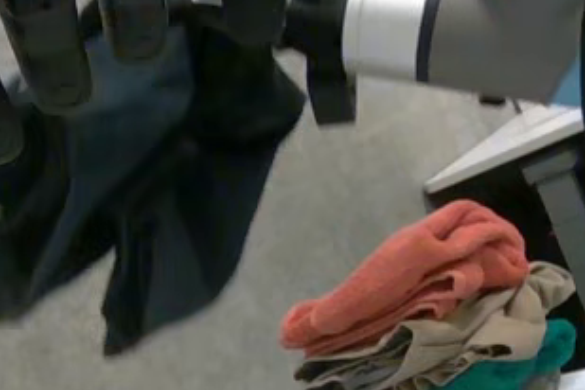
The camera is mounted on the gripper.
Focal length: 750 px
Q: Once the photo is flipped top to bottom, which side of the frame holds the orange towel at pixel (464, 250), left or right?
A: Right
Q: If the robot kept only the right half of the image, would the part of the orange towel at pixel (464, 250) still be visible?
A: Yes
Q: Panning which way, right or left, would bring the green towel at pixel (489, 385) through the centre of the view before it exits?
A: Right
